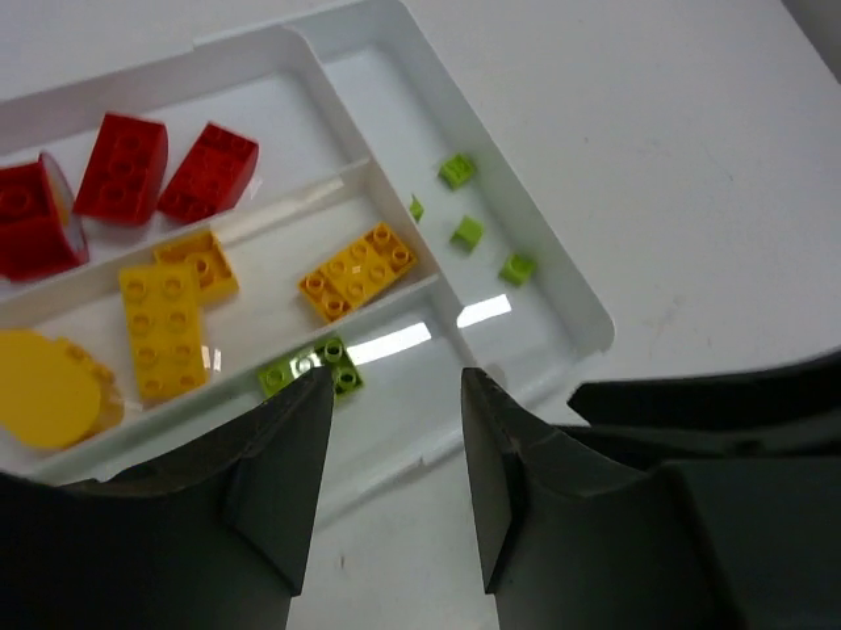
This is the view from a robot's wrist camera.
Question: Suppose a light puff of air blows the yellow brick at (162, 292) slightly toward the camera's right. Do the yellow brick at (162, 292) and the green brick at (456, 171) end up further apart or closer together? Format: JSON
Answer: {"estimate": "closer together"}

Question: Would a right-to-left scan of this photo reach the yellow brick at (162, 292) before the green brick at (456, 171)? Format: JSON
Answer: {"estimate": "no"}

